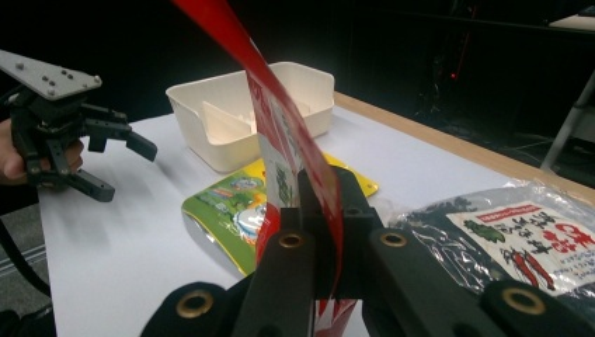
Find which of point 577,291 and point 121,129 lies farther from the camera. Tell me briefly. Point 121,129 is more distant.
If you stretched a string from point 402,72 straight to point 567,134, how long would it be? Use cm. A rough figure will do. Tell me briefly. My estimate is 78 cm.
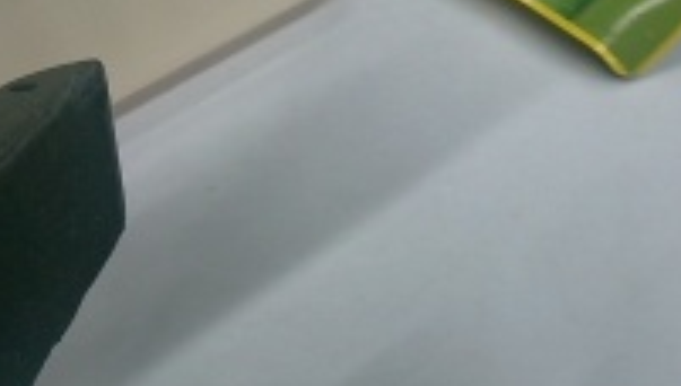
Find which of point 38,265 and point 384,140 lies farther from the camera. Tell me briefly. Point 384,140 is more distant.
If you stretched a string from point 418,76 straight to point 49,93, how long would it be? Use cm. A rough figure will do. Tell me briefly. My estimate is 10 cm.
